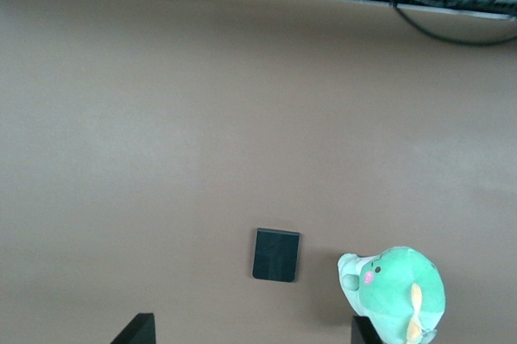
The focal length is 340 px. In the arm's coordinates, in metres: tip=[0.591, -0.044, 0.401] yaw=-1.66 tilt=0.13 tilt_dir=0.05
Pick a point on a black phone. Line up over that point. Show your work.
Black phone: at (276, 254)
Going straight down, the gripper lands at: (274, 239)
Offset right in the picture ~ 0.004 m
Offset up in the picture ~ -0.026 m
Picture right, in the arm's axes = (cos(yaw), sin(yaw)) = (cos(-1.66), sin(-1.66)) = (-0.089, -0.996)
Picture up, in the arm's axes = (-sin(yaw), cos(yaw)) = (0.996, -0.089)
Move = offset right * picture right + offset up * picture up = 0.004 * (-0.089, -0.996) + (-0.026) * (0.996, -0.089) = (-0.026, -0.002) m
Target = tip + move = (0.591, -0.044) + (-0.026, -0.002) = (0.565, -0.046) m
Length of the move = sqrt((-0.026)**2 + (-0.002)**2) = 0.026 m
Lined up to begin with (within 0.02 m)? 0.026 >= 0.02, so no
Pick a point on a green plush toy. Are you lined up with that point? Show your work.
Green plush toy: at (395, 296)
Going straight down, the gripper lands at: (274, 239)
Offset right in the picture ~ 0.147 m
Offset up in the picture ~ -0.051 m
Picture right, in the arm's axes = (cos(yaw), sin(yaw)) = (cos(-1.66), sin(-1.66)) = (-0.089, -0.996)
Picture up, in the arm's axes = (-sin(yaw), cos(yaw)) = (0.996, -0.089)
Move = offset right * picture right + offset up * picture up = 0.147 * (-0.089, -0.996) + (-0.051) * (0.996, -0.089) = (-0.064, -0.142) m
Target = tip + move = (0.591, -0.044) + (-0.064, -0.142) = (0.527, -0.186) m
Length of the move = sqrt((-0.064)**2 + (-0.142)**2) = 0.156 m
Lined up (within 0.02 m)? 0.156 >= 0.02, so no
